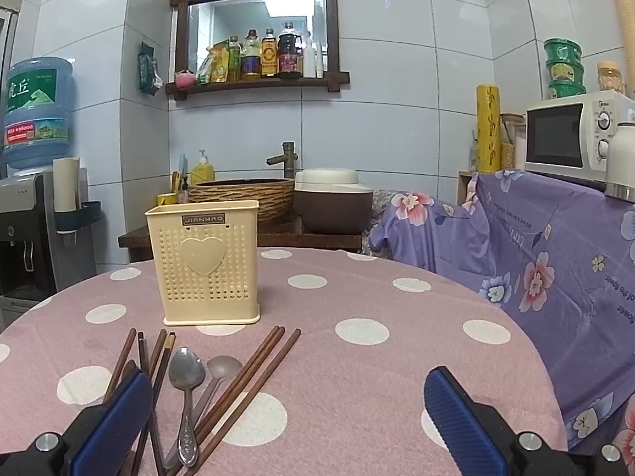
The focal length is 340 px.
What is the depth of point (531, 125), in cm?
82.7
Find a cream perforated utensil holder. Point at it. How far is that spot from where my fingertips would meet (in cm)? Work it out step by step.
Where the fingertips would meet: pixel (290, 367), depth ≈ 12.9 cm
Cream perforated utensil holder: pixel (204, 247), depth ≈ 41.4 cm
Ahead = object depth − fingertip depth = 41.4 − 12.9 = 28.5 cm
Right of the fingertips ≈ -10.5 cm
Down from the fingertips ≈ -7.0 cm
Straight-line distance = √(ahead² + right² + down²) = √(28.5² + (-10.5)² + (-7.0)²) = 31.2 cm
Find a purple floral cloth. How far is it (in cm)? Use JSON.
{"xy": [567, 284], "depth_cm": 56.2}
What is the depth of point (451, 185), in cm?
133.4
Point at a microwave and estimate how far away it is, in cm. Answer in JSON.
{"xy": [558, 130], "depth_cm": 68.9}
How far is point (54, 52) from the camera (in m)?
0.88
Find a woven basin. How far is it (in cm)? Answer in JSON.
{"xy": [274, 195], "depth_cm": 104.4}
